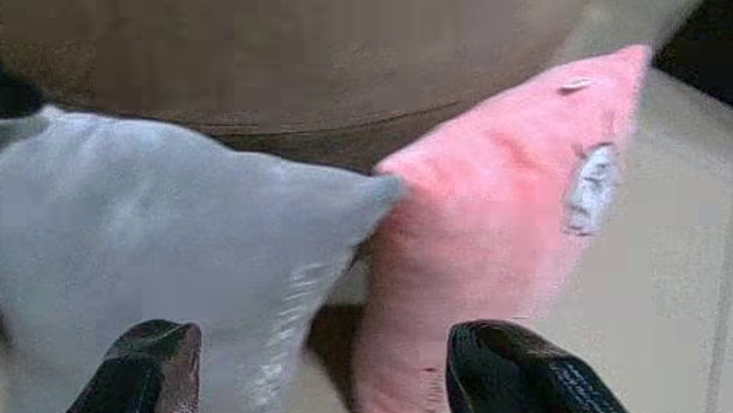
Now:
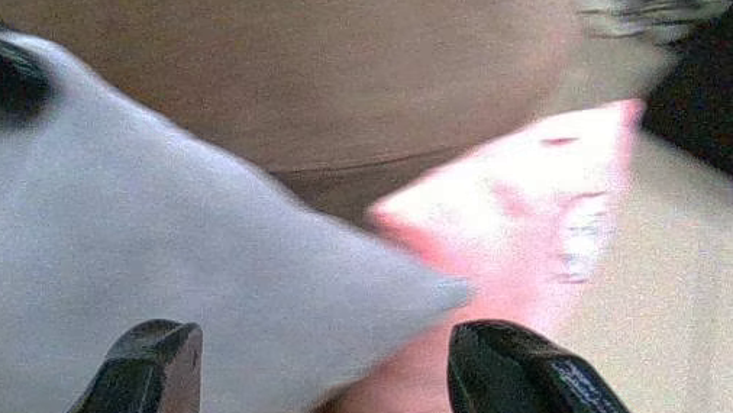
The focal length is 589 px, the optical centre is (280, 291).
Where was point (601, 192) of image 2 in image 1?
[613, 140]
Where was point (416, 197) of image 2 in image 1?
[422, 155]
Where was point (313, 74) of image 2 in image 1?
[315, 31]
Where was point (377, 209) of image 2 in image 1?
[382, 168]
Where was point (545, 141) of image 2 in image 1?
[556, 91]
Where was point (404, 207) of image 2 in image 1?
[410, 166]
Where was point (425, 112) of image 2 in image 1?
[431, 66]
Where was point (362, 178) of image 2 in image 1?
[368, 136]
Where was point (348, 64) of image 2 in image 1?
[351, 19]
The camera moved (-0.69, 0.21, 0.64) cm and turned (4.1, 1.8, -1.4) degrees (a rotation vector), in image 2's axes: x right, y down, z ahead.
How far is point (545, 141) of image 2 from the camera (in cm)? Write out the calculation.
Same point in image 1: (556, 91)
Lens distortion: small
Without the rotation = (556, 91) rotated by (-4.1, -1.8, 1.4) degrees = (532, 146)
Parallax in x = 532 − 545 = -13 px
Pixels from centre = 532 − 280 = 252 px
Depth = (focal length × move right − pixels from centre × move ahead) ÷ parallax = (589 × (-0.69) − 252 × 0.64) ÷ (-13) = (-406.41 − 161.28) ÷ (-13) = -567.69 ÷ (-13) = 43.7 cm
